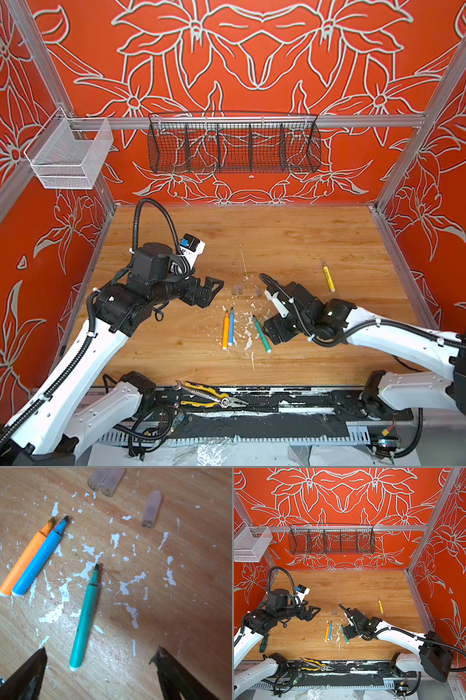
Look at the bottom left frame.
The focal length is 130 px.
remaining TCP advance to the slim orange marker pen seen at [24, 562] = 10.7 cm
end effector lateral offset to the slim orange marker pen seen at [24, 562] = left 10.1 cm
